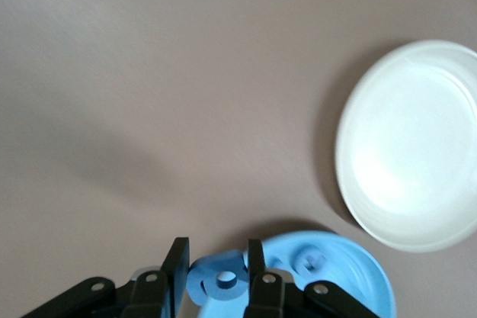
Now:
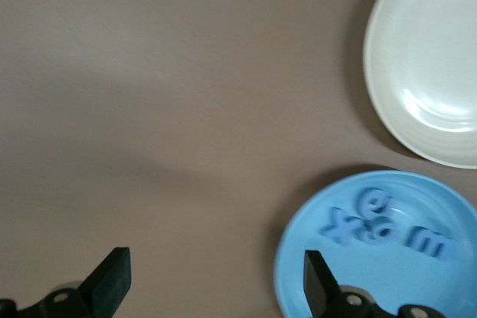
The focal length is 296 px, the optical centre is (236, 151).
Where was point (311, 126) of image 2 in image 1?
[273, 173]
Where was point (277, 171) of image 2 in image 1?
[228, 208]
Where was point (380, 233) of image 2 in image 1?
hidden
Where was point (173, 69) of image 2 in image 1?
[150, 71]
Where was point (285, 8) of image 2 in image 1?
[282, 51]
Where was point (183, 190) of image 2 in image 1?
[121, 204]
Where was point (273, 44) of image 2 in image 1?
[261, 82]
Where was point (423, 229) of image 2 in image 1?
hidden
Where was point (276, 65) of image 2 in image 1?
[258, 103]
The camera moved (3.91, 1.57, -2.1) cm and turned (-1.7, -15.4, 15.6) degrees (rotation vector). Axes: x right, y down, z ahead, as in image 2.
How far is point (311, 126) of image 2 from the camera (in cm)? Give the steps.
In image 1: (273, 173)
Lens distortion: small
Corrected for the turn = (273, 173) rotated by (1.7, 15.4, -15.6) degrees = (361, 143)
Disparity in x = 361 - 311 = 50 px
Pixels from centre = 361 - 236 = 125 px
Depth = (focal length * move right - pixels from centre * move ahead) / disparity = (296 * 3.91 - 125 * (-2.1)) / 50 = (1157.36 - (-262.5)) / 50 = 1419.86 / 50 = 28.4 cm
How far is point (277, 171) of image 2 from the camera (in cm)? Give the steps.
In image 1: (228, 208)
Lens distortion: small
Corrected for the turn = (228, 208) rotated by (1.7, 15.4, -15.6) degrees = (323, 190)
Disparity in x = 323 - 277 = 46 px
Pixels from centre = 323 - 236 = 87 px
Depth = (focal length * move right - pixels from centre * move ahead) / disparity = (296 * 3.91 - 87 * (-2.1)) / 46 = (1157.36 - (-182.7)) / 46 = 1340.06 / 46 = 29.1 cm
